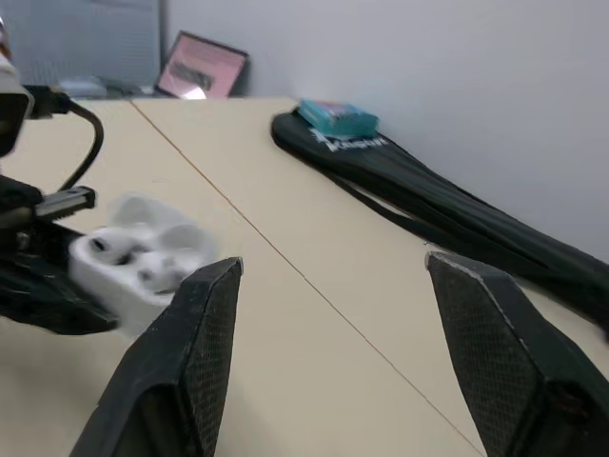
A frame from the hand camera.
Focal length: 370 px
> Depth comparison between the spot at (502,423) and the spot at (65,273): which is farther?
spot at (65,273)
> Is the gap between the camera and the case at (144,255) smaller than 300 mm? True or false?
true
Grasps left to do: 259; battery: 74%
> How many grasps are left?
259 grasps
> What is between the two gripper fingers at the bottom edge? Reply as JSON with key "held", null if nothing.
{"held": null}
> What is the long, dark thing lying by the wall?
It looks like a long black bag or cover with white lettering near one end.
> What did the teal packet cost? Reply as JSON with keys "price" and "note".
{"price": null, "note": "The price can't be told from the photo."}
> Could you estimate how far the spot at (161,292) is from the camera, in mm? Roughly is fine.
145
